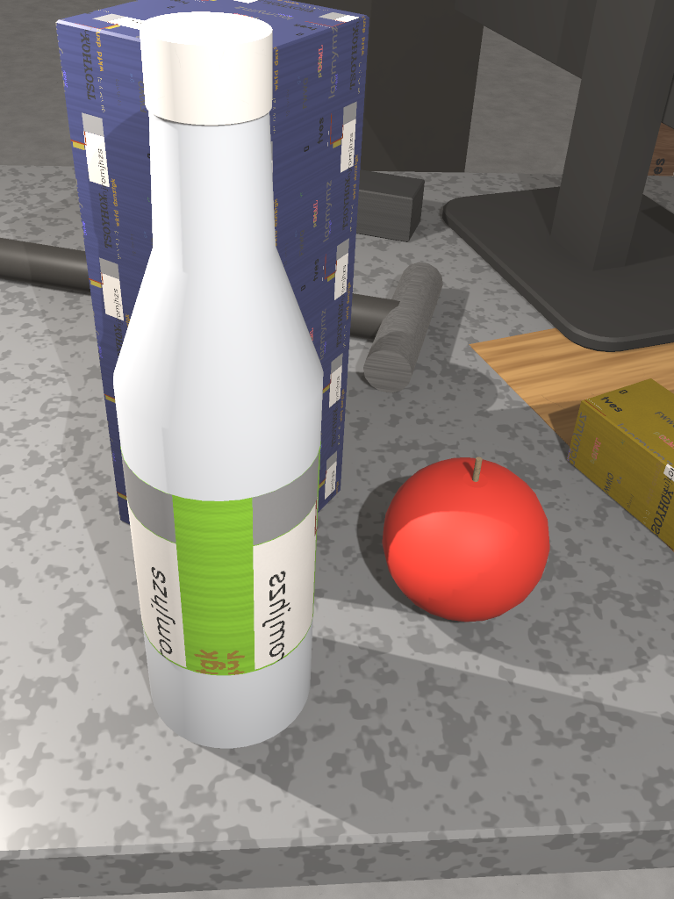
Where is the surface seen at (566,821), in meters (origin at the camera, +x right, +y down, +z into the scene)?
(0.077, 0.125, 0.312)

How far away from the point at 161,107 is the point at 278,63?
0.08 m

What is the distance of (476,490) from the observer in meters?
0.35

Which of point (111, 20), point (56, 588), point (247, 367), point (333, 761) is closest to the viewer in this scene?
point (247, 367)

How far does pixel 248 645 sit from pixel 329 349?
0.13 meters

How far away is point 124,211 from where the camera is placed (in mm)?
318

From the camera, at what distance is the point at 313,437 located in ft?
0.88

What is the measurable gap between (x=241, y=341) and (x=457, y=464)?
0.492ft

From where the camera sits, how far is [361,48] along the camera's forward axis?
31.8 centimetres

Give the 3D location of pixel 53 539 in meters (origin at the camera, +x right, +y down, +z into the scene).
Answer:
(-0.125, 0.039, 0.408)

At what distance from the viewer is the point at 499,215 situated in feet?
2.25

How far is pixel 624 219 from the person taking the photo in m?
0.60

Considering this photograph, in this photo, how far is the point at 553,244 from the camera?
2.127 ft

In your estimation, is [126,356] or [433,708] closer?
[126,356]

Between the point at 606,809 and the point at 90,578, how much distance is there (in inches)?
8.64

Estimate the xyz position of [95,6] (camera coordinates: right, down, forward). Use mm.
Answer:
(-1068, -1956, 4109)

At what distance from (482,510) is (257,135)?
0.576ft

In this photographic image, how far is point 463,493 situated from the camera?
351 mm

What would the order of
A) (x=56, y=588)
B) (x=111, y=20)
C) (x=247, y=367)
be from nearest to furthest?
(x=247, y=367)
(x=111, y=20)
(x=56, y=588)

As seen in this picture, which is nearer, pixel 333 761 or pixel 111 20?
pixel 111 20

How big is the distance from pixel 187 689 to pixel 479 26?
1469 millimetres

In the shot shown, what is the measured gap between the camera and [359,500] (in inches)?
17.24

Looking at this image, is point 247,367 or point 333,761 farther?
point 333,761
